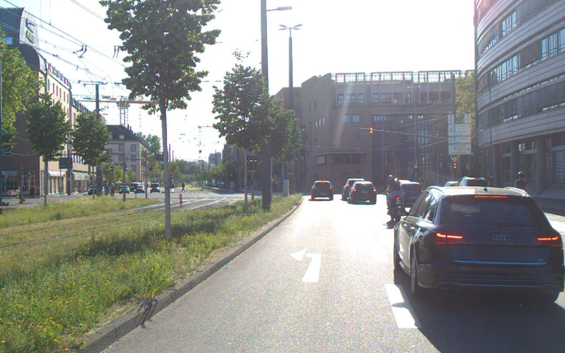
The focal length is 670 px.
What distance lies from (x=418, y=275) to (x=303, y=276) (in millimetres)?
2515

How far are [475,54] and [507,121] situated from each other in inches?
766

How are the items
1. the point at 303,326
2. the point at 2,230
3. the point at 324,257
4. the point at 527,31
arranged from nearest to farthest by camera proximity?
the point at 303,326, the point at 324,257, the point at 2,230, the point at 527,31

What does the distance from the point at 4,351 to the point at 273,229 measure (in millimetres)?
15228

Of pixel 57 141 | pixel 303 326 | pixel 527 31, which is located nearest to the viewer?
pixel 303 326

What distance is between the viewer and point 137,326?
22.5ft

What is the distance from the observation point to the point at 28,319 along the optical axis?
20.2 ft

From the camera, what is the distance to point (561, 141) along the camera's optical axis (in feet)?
149

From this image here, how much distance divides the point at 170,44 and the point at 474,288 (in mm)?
7848

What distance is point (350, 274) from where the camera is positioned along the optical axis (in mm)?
11209

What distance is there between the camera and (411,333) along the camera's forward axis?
7217 mm

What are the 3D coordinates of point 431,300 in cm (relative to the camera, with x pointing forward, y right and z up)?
(806, 177, -142)

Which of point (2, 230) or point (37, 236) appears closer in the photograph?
point (37, 236)

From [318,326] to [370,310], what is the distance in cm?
121

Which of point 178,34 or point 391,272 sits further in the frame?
point 178,34

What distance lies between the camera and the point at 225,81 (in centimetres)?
2538

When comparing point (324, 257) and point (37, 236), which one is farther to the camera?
point (37, 236)

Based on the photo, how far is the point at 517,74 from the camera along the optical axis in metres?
50.7

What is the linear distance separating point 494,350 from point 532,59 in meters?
45.0

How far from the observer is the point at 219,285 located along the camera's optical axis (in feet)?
32.8

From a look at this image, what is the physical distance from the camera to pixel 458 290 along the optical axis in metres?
7.80

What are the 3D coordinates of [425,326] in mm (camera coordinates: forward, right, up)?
(7316, 1551, -1549)

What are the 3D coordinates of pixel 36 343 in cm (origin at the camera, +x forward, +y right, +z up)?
(545, -198, -128)
